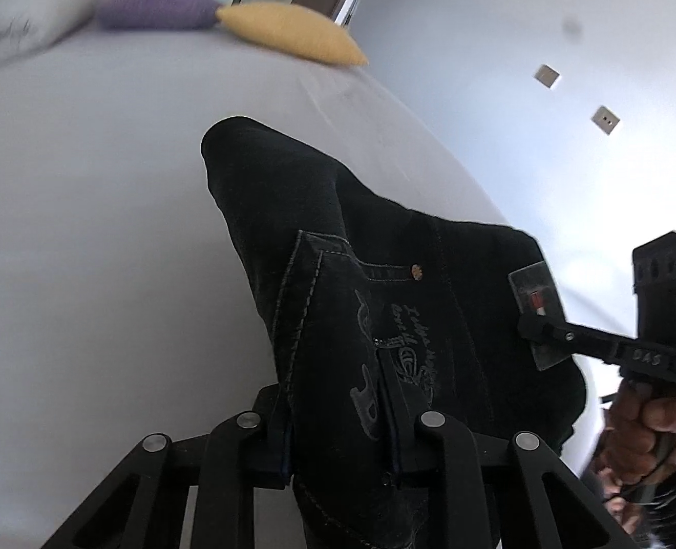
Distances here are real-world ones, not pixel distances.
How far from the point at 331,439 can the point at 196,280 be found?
22.9cm

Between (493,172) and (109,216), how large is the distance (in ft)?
5.31

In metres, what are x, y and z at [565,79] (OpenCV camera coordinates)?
(1.045, -0.899, 0.947)

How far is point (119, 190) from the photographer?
27.9cm

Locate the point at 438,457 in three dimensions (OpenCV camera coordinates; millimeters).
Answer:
(25, 44, 65)

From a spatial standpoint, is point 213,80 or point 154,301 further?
point 213,80

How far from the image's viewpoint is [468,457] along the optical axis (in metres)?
0.06

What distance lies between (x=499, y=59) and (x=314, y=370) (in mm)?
1831

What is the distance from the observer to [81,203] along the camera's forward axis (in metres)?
0.25

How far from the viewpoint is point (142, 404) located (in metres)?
0.18

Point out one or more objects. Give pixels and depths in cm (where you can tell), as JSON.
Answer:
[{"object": "bed", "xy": [68, 234], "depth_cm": 22.4}, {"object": "black pants", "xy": [350, 316]}]

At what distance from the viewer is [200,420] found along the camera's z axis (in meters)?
0.19

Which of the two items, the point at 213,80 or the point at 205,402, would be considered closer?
the point at 205,402

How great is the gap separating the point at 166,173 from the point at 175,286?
0.520ft

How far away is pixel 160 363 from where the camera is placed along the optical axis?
20.5 centimetres

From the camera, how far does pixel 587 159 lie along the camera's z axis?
0.96m

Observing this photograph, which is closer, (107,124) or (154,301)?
(154,301)

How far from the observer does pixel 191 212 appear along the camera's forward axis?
0.31m
